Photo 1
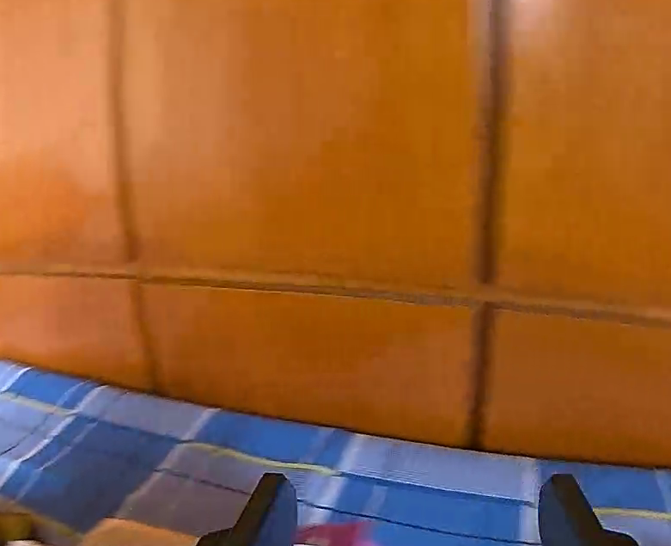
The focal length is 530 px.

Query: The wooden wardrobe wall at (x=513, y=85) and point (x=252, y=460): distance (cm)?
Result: 41.5 centimeters
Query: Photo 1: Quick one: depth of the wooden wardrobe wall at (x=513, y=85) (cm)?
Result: 39.7 centimeters
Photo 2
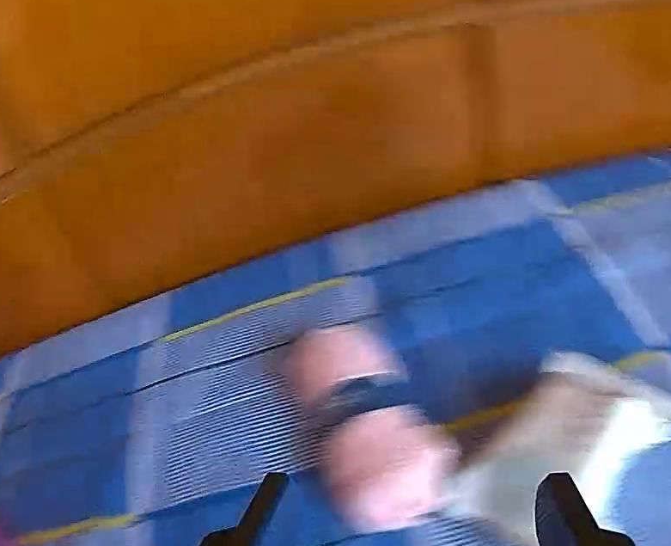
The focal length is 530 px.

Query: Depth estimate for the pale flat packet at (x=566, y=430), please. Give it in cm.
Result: 22.1 centimeters
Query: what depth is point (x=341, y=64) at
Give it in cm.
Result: 40.0 centimeters
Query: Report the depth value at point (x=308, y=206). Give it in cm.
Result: 47.1 centimeters
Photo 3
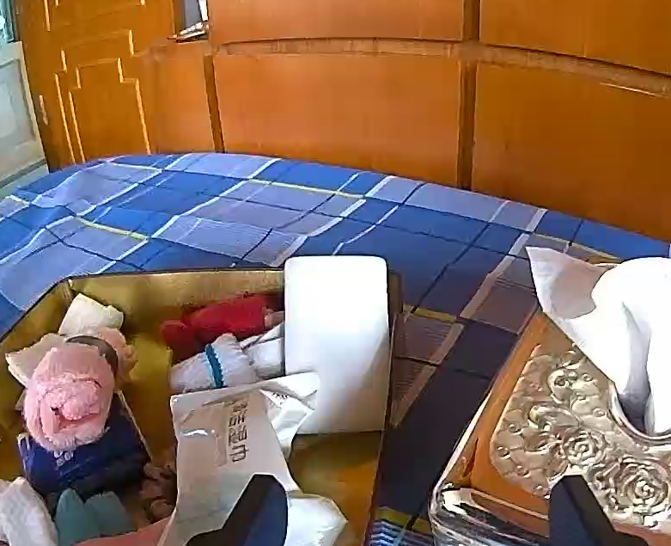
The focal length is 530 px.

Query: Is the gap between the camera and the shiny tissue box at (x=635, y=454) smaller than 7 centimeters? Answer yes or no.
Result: no
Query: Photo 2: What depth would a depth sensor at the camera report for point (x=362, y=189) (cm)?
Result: 46.8 centimeters
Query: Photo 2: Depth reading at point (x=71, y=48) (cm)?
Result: 35.3 centimeters
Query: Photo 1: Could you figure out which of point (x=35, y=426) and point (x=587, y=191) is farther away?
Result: point (x=35, y=426)
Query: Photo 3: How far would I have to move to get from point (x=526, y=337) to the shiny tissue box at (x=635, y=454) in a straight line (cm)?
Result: 8.1 centimeters
